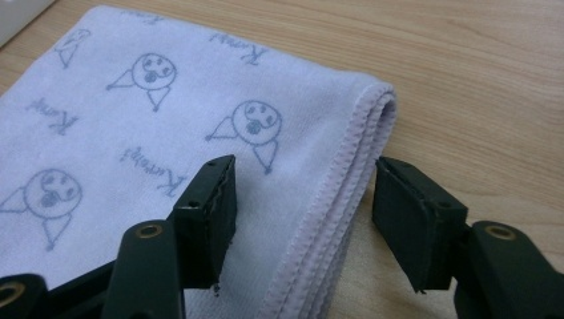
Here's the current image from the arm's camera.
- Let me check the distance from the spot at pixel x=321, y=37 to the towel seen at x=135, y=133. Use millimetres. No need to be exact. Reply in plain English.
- I'd say 110 millimetres.
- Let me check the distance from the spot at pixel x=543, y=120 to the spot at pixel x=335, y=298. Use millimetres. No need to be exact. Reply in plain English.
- I'd say 114 millimetres.
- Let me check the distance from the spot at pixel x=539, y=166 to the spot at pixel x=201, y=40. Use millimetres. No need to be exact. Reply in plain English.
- I'd say 145 millimetres.
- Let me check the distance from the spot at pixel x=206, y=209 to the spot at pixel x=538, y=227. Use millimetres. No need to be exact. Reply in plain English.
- I'd say 115 millimetres.
